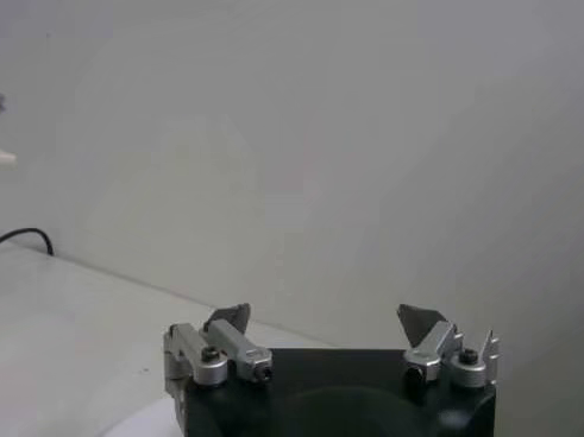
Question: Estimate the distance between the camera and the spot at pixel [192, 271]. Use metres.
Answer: 0.591

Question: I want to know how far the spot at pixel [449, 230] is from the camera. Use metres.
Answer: 0.514

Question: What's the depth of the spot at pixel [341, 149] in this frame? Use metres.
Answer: 0.529

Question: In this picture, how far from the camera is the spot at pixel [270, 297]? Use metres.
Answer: 0.571

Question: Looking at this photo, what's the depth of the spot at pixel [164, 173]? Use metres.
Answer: 0.584

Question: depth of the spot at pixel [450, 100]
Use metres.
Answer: 0.495

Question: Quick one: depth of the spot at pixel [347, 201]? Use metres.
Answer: 0.536

